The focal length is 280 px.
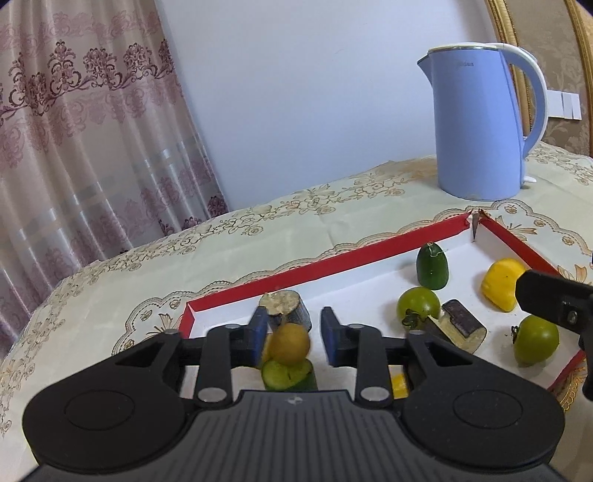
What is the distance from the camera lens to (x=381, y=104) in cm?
91.2

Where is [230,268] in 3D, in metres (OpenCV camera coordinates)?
(-0.085, 0.029, 0.364)

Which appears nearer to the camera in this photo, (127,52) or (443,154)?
(443,154)

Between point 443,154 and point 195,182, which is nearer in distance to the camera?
point 443,154

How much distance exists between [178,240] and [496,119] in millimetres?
574

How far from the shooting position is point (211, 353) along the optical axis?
3.15 inches

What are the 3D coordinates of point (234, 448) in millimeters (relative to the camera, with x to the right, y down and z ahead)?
(-12, 39, 43)

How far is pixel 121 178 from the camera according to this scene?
81.9 centimetres

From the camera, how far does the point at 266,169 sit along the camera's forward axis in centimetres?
116.6

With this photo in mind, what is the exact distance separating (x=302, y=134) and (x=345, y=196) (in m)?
0.69

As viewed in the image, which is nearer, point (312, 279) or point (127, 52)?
point (312, 279)

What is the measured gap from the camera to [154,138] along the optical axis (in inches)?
38.43

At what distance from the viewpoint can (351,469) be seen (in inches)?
1.48

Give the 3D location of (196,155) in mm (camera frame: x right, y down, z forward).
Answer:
(-451, -417, 1169)

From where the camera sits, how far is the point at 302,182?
1159 millimetres

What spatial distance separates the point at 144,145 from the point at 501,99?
113.5cm

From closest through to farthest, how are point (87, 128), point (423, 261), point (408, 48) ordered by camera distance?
point (423, 261), point (87, 128), point (408, 48)

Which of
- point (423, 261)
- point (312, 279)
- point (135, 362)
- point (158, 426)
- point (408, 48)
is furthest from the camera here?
point (408, 48)

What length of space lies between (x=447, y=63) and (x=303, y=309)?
36.6cm

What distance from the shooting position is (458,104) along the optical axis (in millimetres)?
298

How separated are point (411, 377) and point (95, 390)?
94 mm

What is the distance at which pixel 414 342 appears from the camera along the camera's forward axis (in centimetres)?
8.5

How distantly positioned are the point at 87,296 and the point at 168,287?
22.2 centimetres
